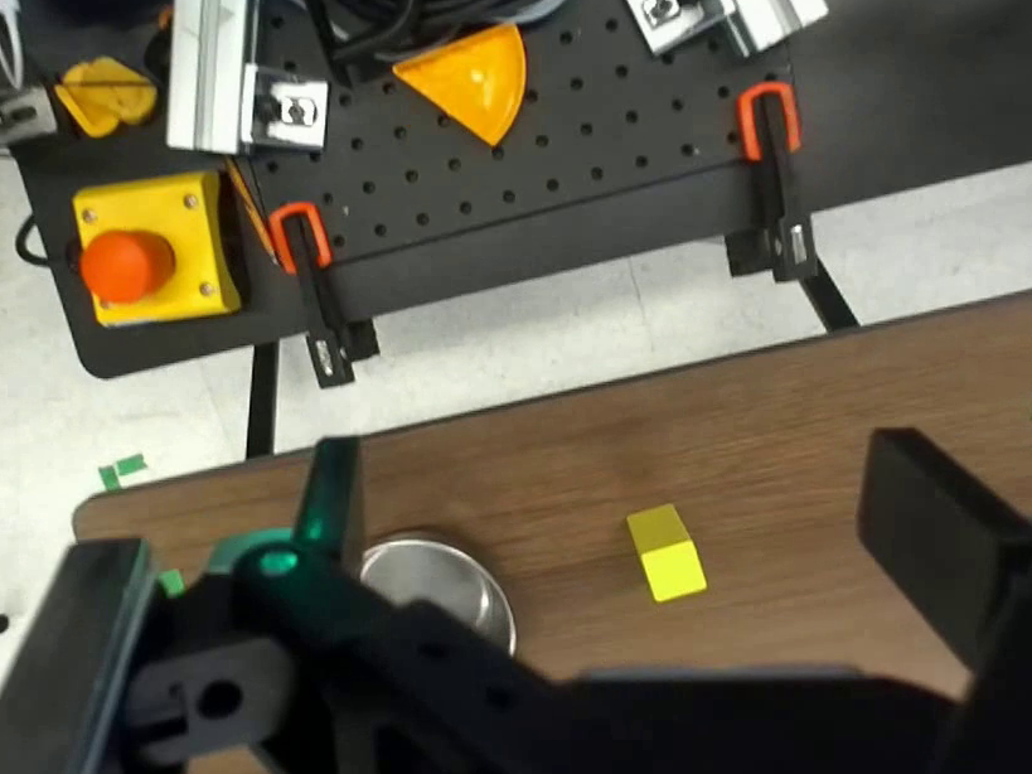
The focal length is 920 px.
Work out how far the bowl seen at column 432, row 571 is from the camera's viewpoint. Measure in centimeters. 58.8 cm or so.
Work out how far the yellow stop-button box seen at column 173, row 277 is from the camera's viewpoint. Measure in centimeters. 50.2 cm or so.
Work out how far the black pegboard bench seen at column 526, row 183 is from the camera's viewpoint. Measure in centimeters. 51.9 cm or so.
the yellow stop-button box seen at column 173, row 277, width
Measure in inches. That'd be about 2.9 in.
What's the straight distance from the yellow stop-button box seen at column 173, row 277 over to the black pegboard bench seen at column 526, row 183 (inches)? About 7.9 in apart.
